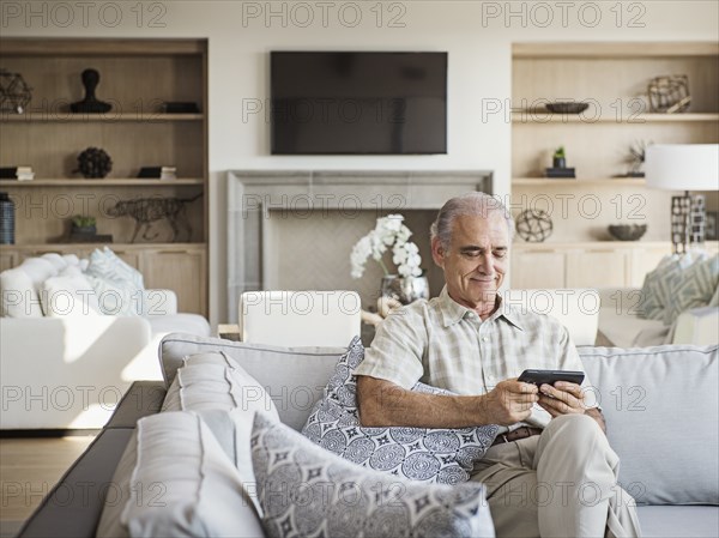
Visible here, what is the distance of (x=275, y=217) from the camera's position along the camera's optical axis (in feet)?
26.6

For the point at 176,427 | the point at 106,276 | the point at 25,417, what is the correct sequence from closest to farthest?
the point at 176,427, the point at 25,417, the point at 106,276

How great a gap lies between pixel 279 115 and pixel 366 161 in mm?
669

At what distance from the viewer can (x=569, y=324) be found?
396cm

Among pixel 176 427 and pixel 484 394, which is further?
pixel 484 394

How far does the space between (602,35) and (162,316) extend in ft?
11.8

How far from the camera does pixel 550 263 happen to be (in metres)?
8.04

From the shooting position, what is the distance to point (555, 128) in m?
8.42

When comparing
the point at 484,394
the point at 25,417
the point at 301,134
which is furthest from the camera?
the point at 301,134

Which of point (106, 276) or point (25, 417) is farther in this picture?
point (106, 276)

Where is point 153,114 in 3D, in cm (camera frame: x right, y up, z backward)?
(-144, 108, -797)

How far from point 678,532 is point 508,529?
455mm

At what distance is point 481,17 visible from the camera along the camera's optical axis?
7.73 metres

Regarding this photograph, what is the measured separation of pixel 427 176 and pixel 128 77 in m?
2.29

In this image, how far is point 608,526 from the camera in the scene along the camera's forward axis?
2.13m

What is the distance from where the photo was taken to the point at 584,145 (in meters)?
8.43

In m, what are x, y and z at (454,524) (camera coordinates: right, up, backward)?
(0.12, -0.32, -1.44)

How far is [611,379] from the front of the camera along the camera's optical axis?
280 cm

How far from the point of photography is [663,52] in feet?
26.5

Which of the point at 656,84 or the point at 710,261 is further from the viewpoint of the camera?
the point at 656,84

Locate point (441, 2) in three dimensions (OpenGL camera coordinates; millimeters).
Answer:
(556, 1800, -7719)

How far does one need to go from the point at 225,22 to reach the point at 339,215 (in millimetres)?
1552

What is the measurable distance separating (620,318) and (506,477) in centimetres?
409
